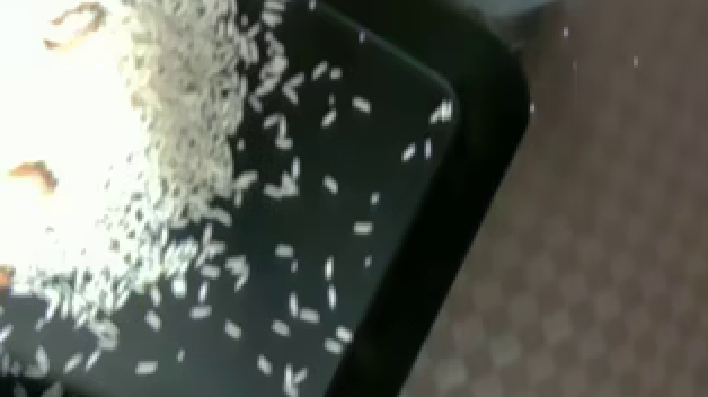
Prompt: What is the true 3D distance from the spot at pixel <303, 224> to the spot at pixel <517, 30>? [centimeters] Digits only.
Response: 11.4

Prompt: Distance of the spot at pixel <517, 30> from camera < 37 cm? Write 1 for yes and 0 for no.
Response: 1

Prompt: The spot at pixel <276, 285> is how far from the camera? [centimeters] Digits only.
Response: 26.6

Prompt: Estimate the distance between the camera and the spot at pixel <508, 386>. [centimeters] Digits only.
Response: 29.1

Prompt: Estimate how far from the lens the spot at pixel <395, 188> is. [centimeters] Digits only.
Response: 27.7

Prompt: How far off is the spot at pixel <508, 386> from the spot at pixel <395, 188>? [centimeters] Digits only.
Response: 9.3

